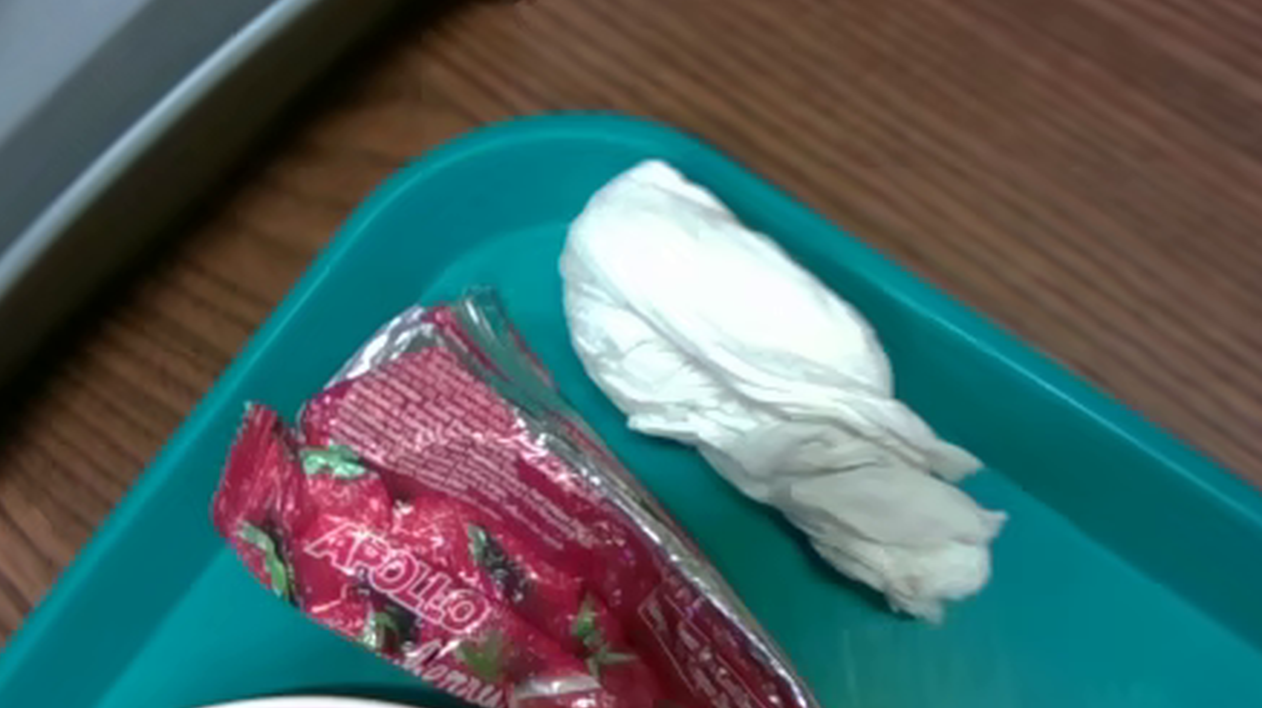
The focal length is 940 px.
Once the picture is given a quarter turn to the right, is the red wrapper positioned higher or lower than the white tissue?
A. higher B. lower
A
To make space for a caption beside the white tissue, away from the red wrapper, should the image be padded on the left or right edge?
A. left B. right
B
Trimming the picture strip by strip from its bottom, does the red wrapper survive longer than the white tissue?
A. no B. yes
A
